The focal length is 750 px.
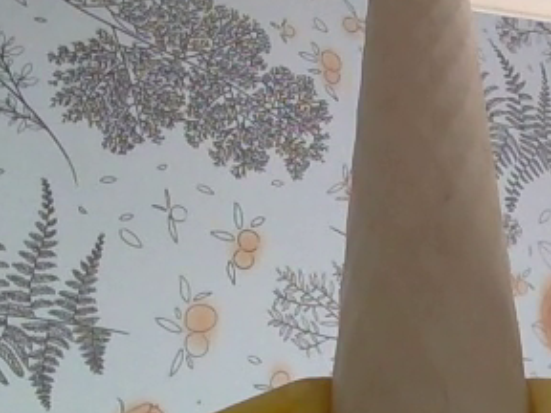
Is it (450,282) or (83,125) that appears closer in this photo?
(450,282)

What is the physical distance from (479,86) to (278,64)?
0.761 ft

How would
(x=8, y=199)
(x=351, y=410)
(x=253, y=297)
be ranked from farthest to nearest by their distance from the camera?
1. (x=253, y=297)
2. (x=8, y=199)
3. (x=351, y=410)

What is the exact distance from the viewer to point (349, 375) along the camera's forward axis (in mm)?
83

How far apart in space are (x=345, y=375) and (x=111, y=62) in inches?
9.57

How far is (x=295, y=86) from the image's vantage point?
1.121ft

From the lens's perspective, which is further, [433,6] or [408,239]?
[433,6]

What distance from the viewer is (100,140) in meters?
0.30

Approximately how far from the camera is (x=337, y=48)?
35.5cm

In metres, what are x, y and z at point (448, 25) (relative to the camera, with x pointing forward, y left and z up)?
(0.119, -0.028, 0.030)

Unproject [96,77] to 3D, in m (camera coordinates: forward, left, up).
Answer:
(0.300, 0.068, 0.050)

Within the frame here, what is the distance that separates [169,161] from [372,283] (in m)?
0.23

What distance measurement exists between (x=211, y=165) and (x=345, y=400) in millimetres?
241

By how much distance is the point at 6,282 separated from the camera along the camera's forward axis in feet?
0.90

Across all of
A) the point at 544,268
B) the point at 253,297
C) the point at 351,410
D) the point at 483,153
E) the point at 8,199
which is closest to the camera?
the point at 351,410

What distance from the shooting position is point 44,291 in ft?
0.92

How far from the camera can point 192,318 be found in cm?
30.3

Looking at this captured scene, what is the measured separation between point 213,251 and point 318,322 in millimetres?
56

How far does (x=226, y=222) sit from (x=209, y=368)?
57 mm

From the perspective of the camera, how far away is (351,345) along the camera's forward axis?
0.282 ft

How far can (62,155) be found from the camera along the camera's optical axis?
0.29m

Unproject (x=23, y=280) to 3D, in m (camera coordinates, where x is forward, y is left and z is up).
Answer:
(0.278, 0.085, -0.025)

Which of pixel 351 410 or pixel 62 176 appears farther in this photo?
pixel 62 176
